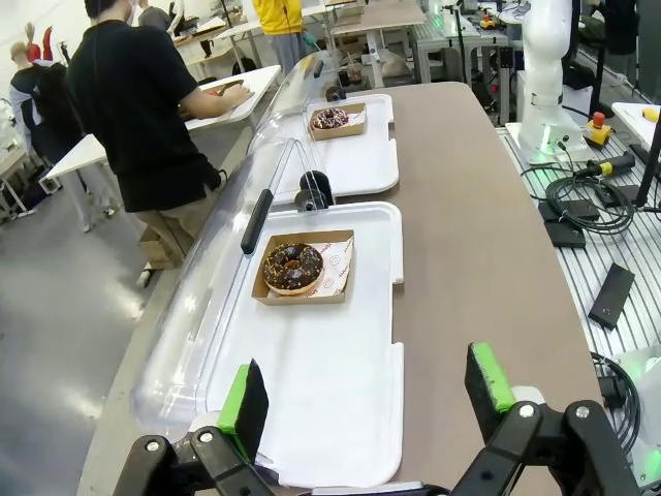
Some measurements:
Question: What is the distance between the camera and the point at (501, 408)? Report lengths in m.
Answer: The distance from the camera to the point at (501, 408) comes out to 0.090 m.

Question: What's the 3D distance the point at (501, 408) to the point at (349, 433)? Report lengths in m.
Answer: The real-world distance between the point at (501, 408) and the point at (349, 433) is approximately 0.343 m.

Question: is the point at (587, 153) closer than 1.5 m to the camera
(yes/no)
Answer: yes

